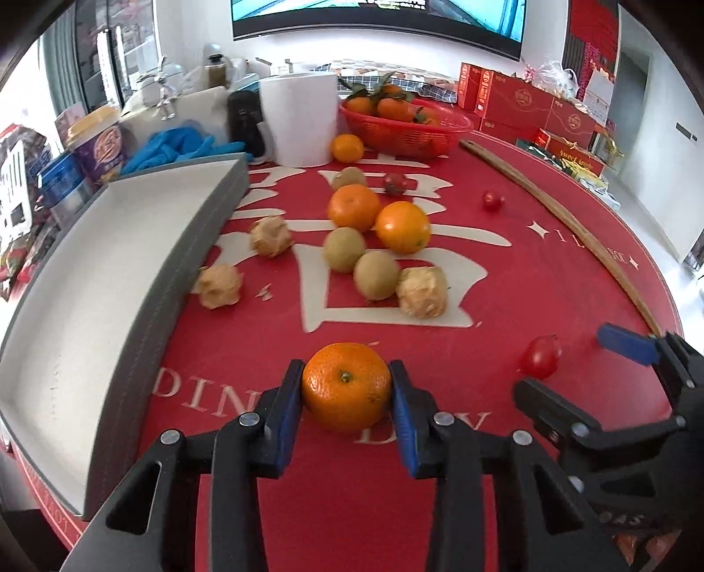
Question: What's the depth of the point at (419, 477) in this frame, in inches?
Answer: 2.5

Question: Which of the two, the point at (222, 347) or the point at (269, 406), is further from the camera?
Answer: point at (222, 347)

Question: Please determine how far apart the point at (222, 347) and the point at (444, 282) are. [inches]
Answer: 4.9

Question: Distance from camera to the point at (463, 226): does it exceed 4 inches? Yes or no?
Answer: yes

